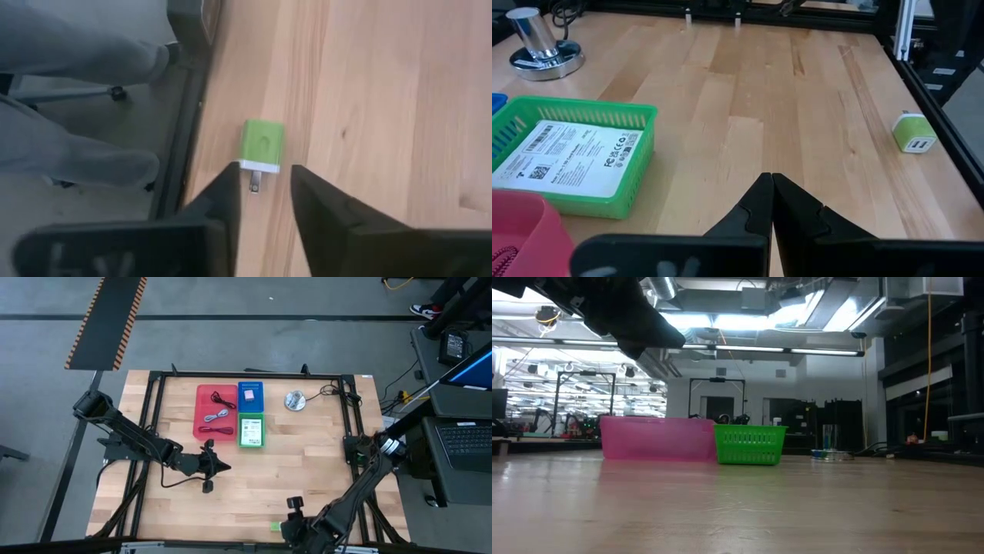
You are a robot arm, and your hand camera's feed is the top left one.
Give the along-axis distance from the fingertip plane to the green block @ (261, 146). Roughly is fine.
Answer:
Counting only the direction the gripper points, the green block @ (261, 146) is ahead of the jaw tips by 8 cm.
